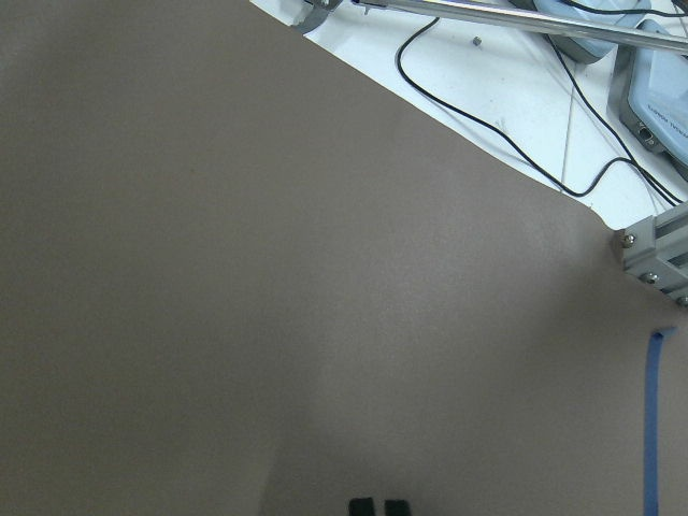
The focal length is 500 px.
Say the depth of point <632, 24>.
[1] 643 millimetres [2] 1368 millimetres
1
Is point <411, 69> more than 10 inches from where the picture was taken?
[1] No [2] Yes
2
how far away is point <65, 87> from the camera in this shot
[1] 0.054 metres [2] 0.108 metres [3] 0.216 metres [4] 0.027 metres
3
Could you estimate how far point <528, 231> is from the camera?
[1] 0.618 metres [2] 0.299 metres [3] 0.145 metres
2
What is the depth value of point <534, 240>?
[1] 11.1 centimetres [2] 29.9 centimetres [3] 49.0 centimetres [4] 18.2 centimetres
2
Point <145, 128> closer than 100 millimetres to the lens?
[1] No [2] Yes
1
